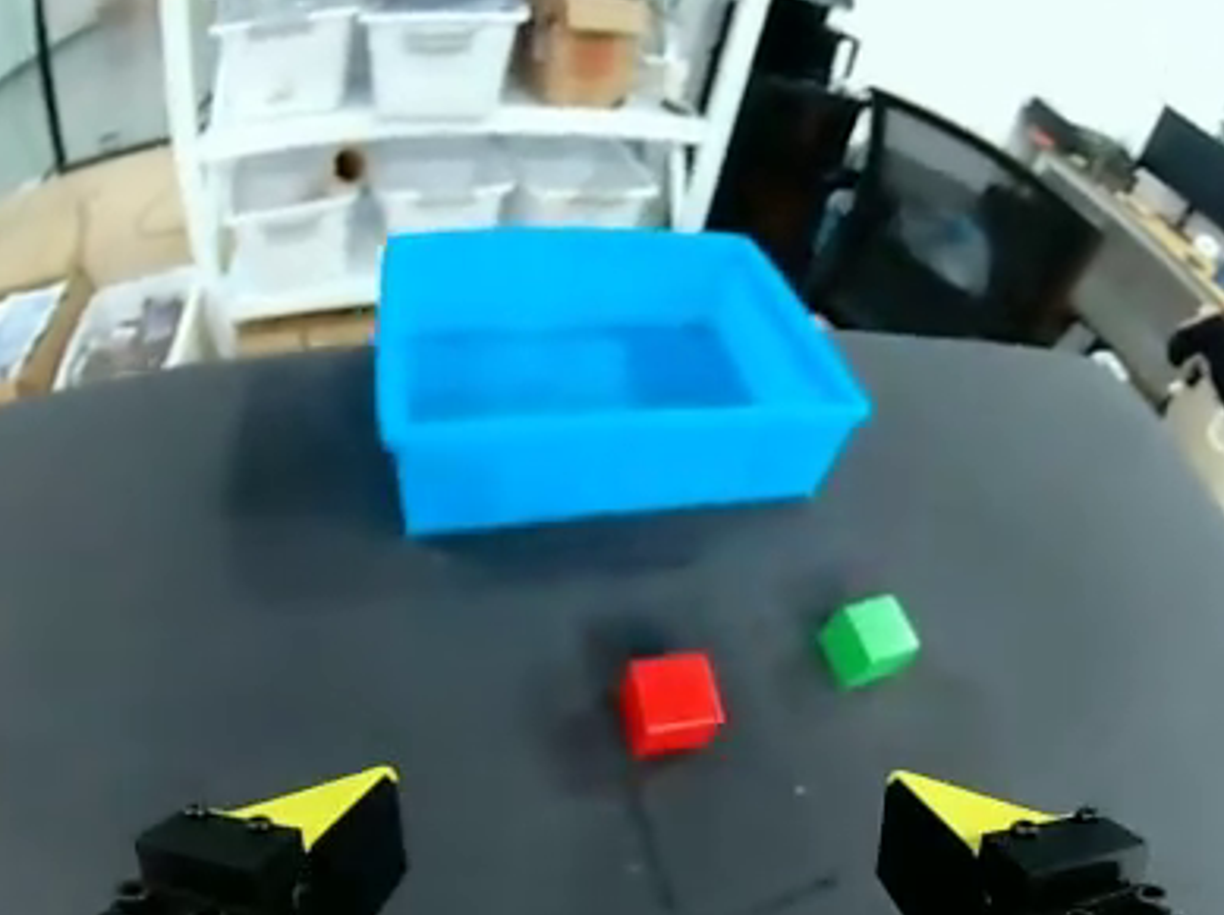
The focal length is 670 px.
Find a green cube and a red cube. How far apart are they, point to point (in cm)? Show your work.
Green cube: at (870, 639), depth ≈ 28.2 cm
Red cube: at (671, 709), depth ≈ 24.3 cm
Difference across the image ≈ 9.2 cm
Depth difference = 28.2 - 24.3 = 3.9 cm
Straight-line distance = √(difference across the image² + depth difference²) = √(9.2² + 3.9²) = 10.0 cm
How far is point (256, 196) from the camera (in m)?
1.138
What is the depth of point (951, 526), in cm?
38.1
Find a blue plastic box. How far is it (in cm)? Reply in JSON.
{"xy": [567, 372], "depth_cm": 38.4}
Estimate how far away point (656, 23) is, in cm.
134.1
